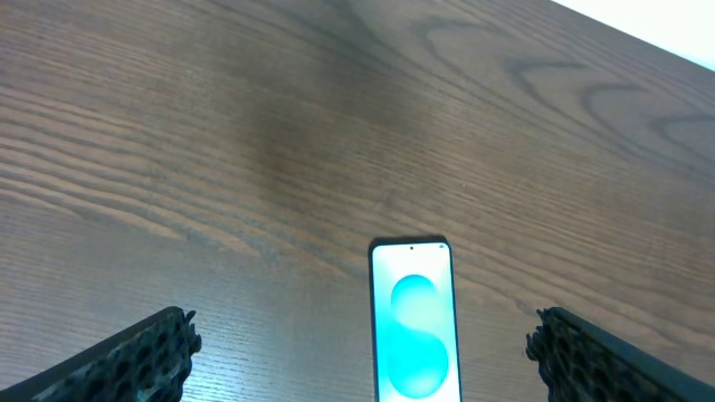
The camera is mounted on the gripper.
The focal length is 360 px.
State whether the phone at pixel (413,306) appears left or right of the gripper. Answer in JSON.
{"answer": "right"}
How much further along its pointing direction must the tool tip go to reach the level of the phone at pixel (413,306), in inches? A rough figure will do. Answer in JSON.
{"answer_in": 7}
